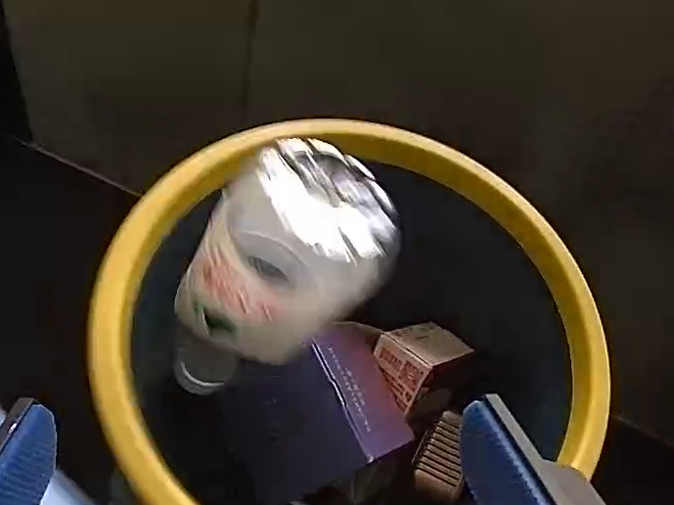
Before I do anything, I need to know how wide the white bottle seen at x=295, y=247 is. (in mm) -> roughly 68mm
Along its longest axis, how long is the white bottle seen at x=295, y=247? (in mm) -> roughly 110mm
